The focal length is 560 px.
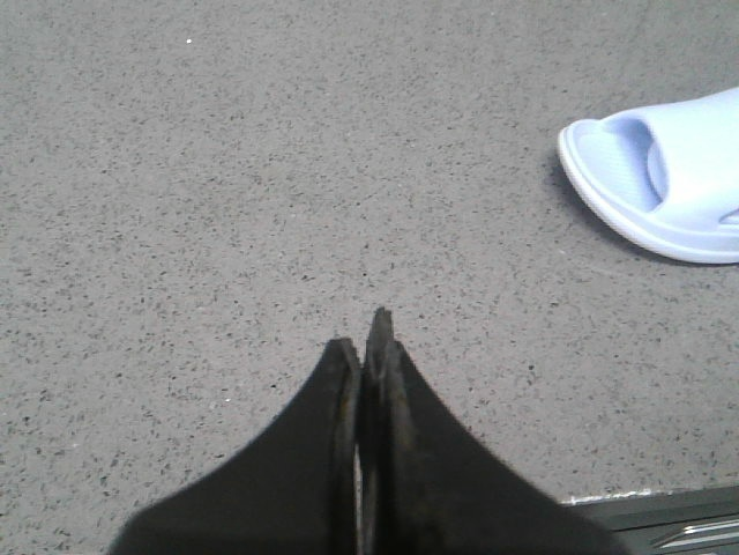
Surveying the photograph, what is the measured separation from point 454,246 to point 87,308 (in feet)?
0.665

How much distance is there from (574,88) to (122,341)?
34.9cm

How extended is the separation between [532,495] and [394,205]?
0.941ft

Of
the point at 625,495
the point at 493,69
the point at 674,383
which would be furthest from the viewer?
the point at 493,69

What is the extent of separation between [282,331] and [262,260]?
4.7cm

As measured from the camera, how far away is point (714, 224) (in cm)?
30.9

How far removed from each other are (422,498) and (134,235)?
0.302 metres

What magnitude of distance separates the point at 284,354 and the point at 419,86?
23.4 centimetres

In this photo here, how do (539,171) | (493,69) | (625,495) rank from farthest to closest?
(493,69) > (539,171) > (625,495)

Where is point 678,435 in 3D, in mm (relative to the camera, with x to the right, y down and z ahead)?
(143, 85, 266)

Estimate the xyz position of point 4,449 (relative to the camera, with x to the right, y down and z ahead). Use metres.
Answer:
(-0.164, 0.088, 0.255)

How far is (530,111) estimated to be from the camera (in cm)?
40.5

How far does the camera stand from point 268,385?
276 mm

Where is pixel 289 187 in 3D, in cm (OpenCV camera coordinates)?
(-5.1, -4.0, 35.5)

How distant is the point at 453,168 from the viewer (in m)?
0.369

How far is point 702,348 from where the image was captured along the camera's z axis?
0.293 meters

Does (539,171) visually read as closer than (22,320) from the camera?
No

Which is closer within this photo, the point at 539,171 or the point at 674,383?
the point at 674,383

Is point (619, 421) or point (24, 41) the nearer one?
point (619, 421)

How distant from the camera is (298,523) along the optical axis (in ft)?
0.186

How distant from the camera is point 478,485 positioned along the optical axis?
0.227 feet

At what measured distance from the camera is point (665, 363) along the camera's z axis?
28.8 cm

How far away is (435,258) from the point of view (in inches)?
12.75
